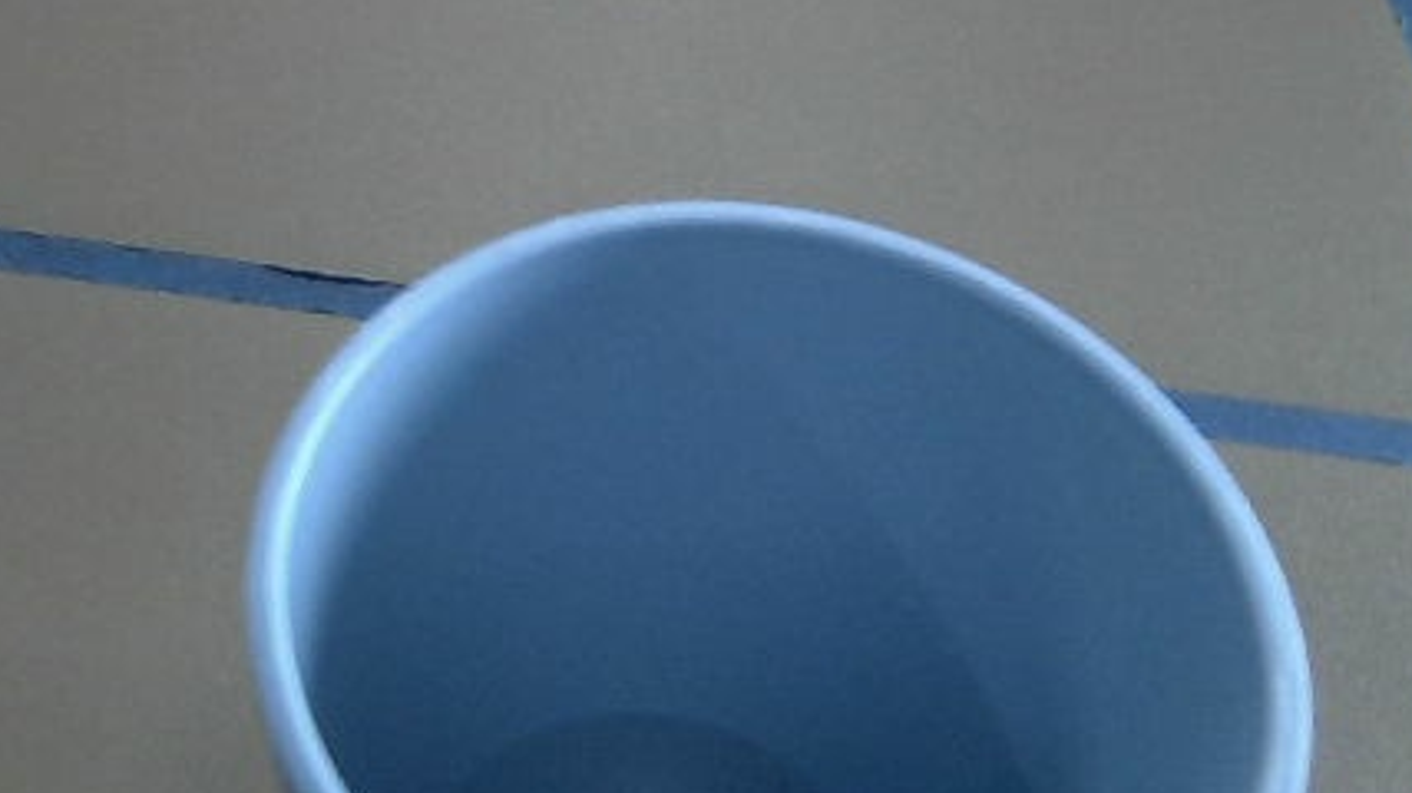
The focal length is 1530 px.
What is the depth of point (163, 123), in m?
0.315
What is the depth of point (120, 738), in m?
0.217
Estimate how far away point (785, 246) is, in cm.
14.4
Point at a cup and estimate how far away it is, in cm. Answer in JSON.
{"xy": [768, 626], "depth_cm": 17.7}
